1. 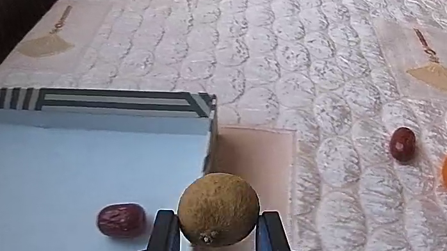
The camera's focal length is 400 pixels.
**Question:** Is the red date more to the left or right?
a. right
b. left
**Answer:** b

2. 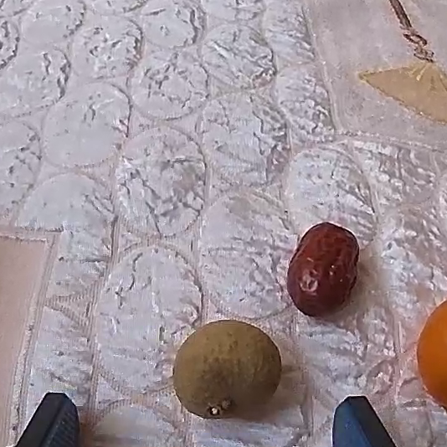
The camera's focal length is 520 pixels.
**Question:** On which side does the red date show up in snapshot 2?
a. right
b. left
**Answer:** a

